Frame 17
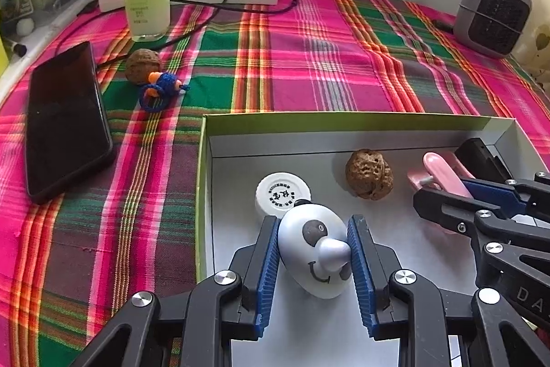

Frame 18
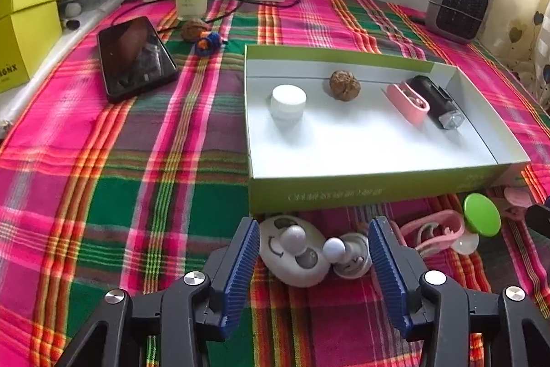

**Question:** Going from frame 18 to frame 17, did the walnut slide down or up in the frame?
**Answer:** down

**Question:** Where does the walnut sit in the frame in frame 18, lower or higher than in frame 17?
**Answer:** higher

